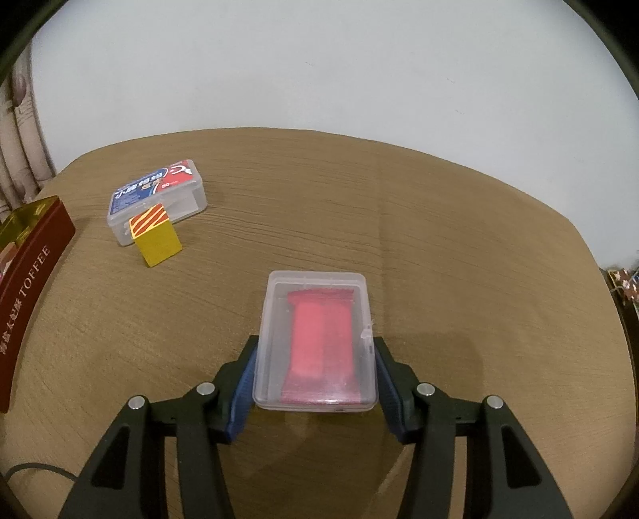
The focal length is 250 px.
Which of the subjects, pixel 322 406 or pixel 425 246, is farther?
pixel 425 246

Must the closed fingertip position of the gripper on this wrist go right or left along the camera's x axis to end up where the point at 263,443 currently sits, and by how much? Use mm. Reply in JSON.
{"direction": "left", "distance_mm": 25}

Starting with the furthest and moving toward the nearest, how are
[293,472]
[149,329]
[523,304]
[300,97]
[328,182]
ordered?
1. [300,97]
2. [328,182]
3. [523,304]
4. [149,329]
5. [293,472]

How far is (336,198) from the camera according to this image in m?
0.21

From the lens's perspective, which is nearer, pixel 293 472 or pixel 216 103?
pixel 293 472

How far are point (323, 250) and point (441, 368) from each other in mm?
111

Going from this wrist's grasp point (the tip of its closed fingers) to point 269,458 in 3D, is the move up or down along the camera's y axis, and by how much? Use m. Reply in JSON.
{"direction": "down", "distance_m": 0.047}

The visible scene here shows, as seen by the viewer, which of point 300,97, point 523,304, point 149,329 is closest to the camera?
point 149,329

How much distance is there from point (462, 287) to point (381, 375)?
0.369ft

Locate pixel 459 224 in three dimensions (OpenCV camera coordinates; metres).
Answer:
(0.142, -0.052, 0.209)

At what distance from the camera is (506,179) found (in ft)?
1.02

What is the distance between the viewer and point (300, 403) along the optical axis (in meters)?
0.09

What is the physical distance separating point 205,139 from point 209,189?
17.6 centimetres

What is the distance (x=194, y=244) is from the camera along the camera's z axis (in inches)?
6.69

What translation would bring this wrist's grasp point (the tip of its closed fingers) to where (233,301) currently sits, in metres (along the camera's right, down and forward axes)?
(-0.050, -0.022, 0.013)

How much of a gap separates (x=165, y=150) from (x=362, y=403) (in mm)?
413

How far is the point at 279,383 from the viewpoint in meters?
0.09

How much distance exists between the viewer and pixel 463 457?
0.09 metres

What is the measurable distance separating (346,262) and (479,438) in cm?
13.3

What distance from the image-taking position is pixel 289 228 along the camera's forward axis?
0.18 m

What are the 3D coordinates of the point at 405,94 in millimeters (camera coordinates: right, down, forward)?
(132, -266, 266)

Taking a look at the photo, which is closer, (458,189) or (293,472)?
(293,472)

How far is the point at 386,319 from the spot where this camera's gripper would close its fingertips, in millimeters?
45

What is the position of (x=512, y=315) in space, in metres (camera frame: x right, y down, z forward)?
(0.155, 0.030, 0.146)

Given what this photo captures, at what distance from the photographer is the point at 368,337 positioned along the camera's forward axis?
10.6 cm

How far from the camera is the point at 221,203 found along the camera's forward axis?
20.3cm
